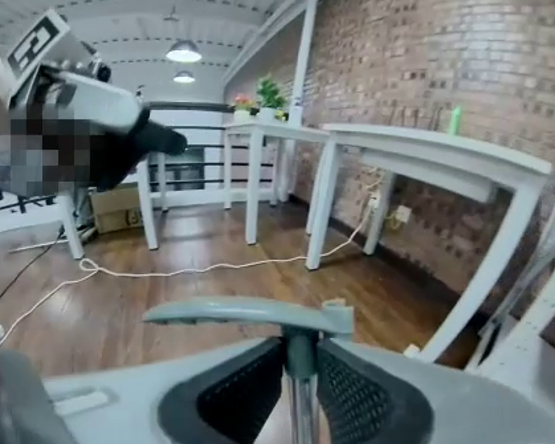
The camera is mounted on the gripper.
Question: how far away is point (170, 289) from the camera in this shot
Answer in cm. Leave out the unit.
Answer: 84.7

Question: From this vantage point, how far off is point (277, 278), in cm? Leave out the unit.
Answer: 102.0

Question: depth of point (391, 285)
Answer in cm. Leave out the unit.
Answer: 103.0

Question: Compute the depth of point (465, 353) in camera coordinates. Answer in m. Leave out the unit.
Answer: 0.561

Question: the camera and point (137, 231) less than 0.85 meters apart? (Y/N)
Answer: N

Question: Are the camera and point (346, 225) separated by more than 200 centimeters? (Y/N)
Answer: N

